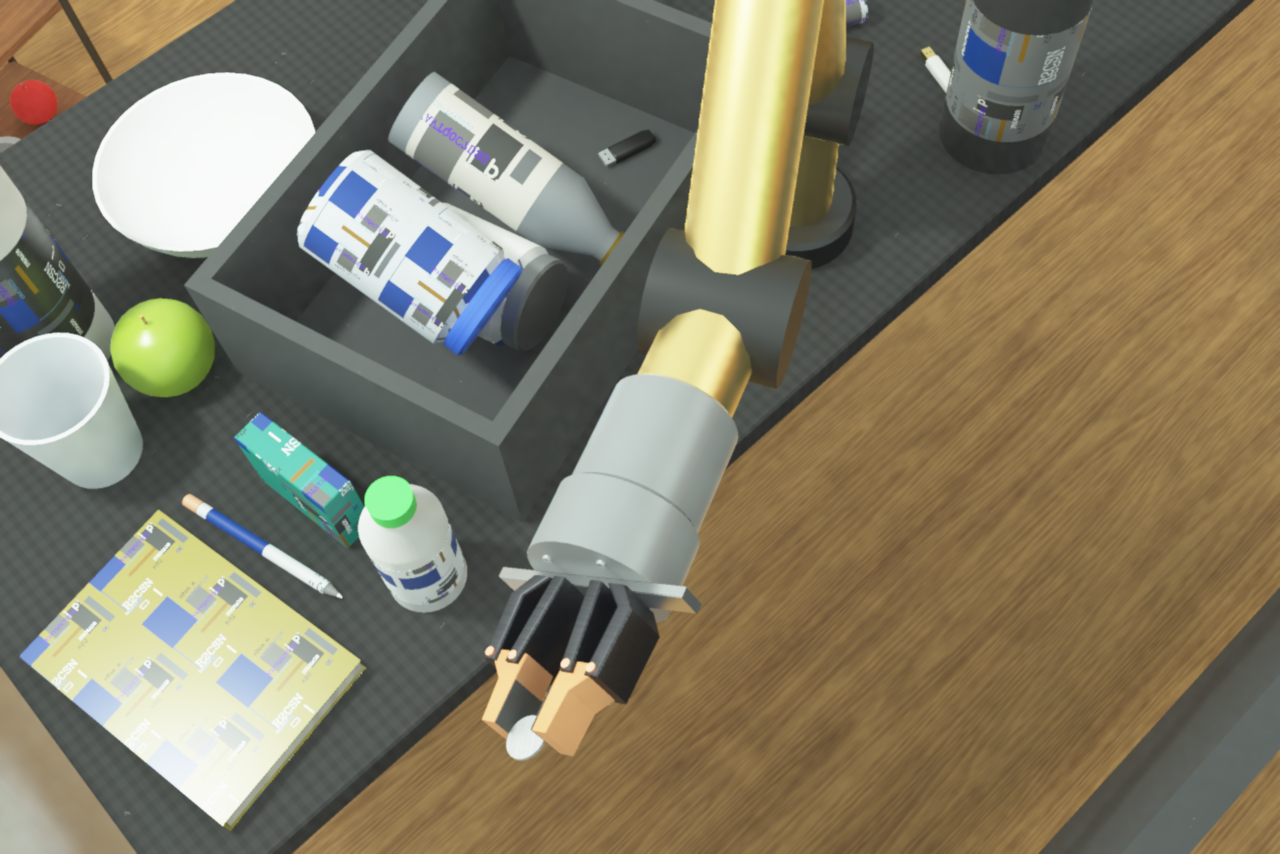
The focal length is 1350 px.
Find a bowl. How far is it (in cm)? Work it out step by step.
Location: (196, 159)
Opposite edges: (124, 233), (257, 77)
Apparent span = √((257 − 124)² + (233 − 77)²) = 205 px
Actual span ≈ 16.8 cm
Depth = focal length × actual span ÷ apparent span = 1350 × 16.8 ÷ 205 = 110.6 cm
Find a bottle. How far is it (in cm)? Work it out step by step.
Location: (502, 170)
Opposite edges: (486, 209), (533, 142)
Apparent span = √((533 − 486)² + (209 − 142)²) = 82 px
Actual span ≈ 6.0 cm
Depth = focal length × actual span ÷ apparent span = 1350 × 6.0 ÷ 82 = 98.8 cm
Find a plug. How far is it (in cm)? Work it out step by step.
Location: (627, 147)
Opposite edges: (602, 160), (653, 135)
Apparent span = √((653 − 602)² + (160 − 135)²) = 57 px
Actual span ≈ 4.7 cm
Depth = focal length × actual span ÷ apparent span = 1350 × 4.7 ÷ 57 = 111.3 cm
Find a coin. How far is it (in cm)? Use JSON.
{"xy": [523, 740], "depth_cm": 61.4}
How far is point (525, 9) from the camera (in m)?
1.109
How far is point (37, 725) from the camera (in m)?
1.115
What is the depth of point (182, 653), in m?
0.918
